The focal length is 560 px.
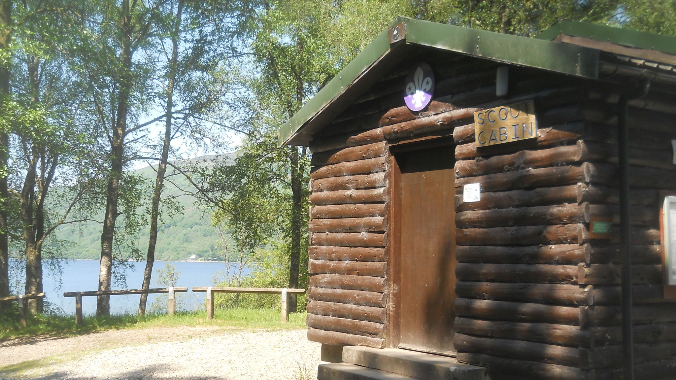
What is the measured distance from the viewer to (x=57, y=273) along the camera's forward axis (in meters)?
23.4

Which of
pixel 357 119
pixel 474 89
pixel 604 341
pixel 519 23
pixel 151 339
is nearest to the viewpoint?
pixel 604 341

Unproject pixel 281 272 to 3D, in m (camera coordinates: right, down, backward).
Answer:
(-3.13, 4.56, -30.86)

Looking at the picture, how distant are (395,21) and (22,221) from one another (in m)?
17.5

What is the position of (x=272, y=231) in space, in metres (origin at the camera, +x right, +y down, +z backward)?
(-2.56, 1.63, -21.81)

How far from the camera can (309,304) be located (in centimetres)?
833

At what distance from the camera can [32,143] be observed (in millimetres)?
16500

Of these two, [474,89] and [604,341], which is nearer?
[604,341]

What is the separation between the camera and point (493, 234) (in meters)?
5.93

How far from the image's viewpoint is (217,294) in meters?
32.9

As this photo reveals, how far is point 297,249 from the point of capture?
21547 mm

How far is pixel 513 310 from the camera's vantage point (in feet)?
18.6

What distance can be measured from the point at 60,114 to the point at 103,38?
10.4 feet

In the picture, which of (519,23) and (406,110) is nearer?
(406,110)

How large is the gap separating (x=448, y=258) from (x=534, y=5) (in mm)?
17107

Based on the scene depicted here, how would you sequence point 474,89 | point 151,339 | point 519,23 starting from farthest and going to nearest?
point 519,23 > point 151,339 > point 474,89

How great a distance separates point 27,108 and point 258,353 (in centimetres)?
878

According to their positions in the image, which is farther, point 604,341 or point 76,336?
point 76,336

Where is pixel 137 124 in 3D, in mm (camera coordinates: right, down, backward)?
(-8381, -2727, -23391)

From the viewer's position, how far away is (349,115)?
26.4 ft

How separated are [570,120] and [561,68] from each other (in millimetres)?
547

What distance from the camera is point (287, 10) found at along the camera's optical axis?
21406mm

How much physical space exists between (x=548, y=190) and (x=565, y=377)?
5.73 ft
